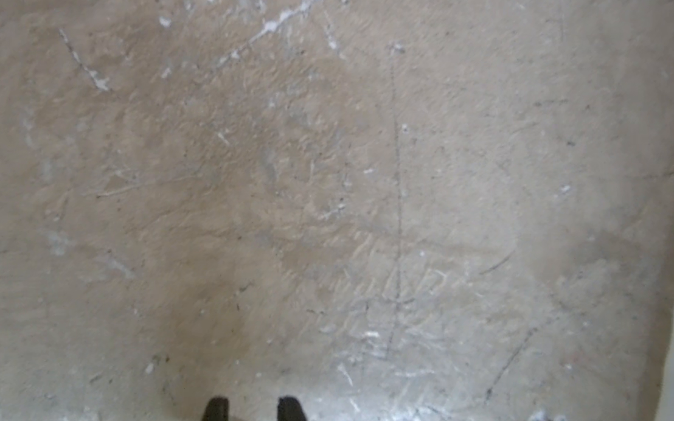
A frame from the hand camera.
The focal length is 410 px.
nearer the camera, the point at column 245, row 274 or the point at column 637, row 29: point at column 245, row 274
distance from the point at column 245, row 274 to the point at column 491, row 28 (centimeters): 9.6
distance between the point at column 637, row 29 and the point at column 392, row 137 (centimeters): 8.1
real distance the point at column 255, row 381 to the point at column 541, row 294 (centimeters): 8.7
the point at column 392, row 137 distance to camera (centimeters): 12.0
range to the point at column 603, row 286 (centimeters): 14.2
the point at column 541, row 294 to the point at column 255, row 381 depth separation (centimeters): 2.2
